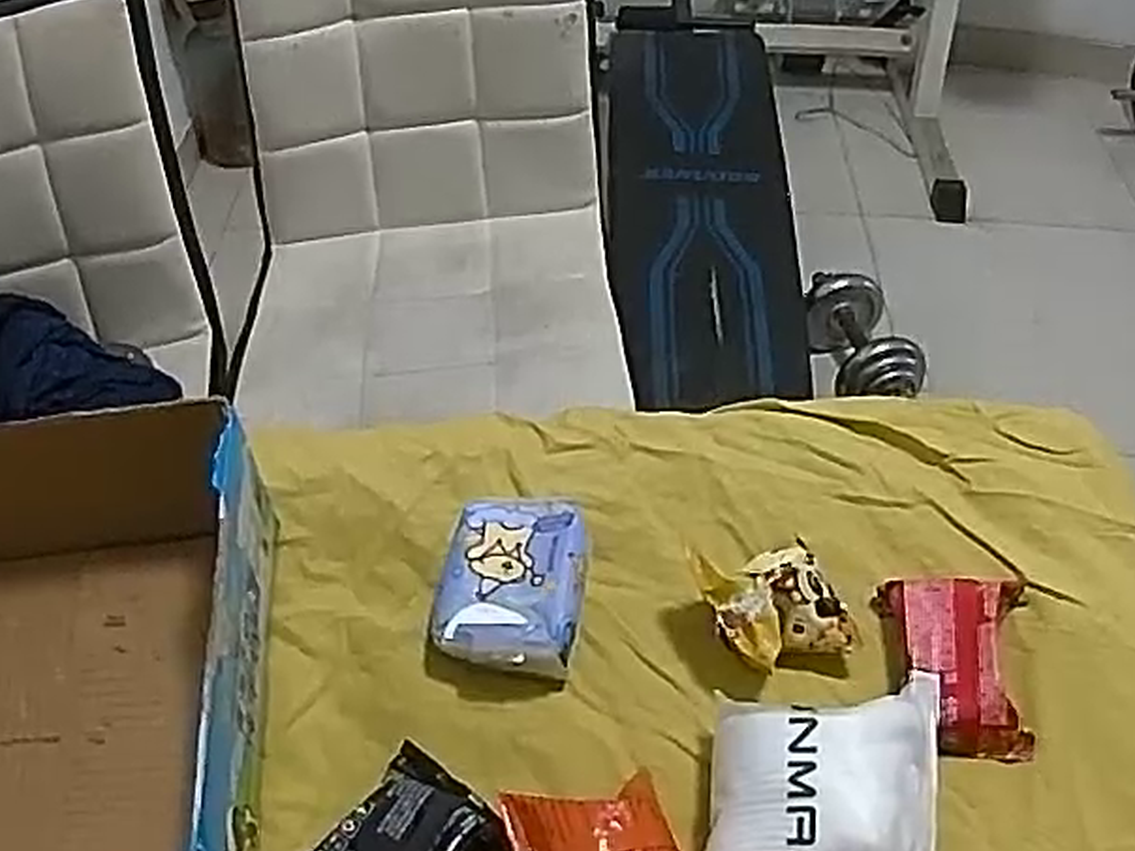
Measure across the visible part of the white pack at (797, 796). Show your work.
Actual span ≈ 10.2 cm
Endpoints: (712, 788), (935, 809)
Span in the image = √((935 − 712)² + (809 − 788)²) = 224 px
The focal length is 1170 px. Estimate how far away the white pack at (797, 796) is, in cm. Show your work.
Depth = focal length × actual span / span in the image = 1170 × 10.2 / 224 = 53.3 cm
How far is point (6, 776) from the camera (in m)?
0.523
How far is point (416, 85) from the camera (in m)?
1.142
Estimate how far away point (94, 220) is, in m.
1.023
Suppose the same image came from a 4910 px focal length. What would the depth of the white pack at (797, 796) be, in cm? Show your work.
Depth = focal length × actual span / span in the image = 4910 × 10.2 / 224 = 223.6 cm
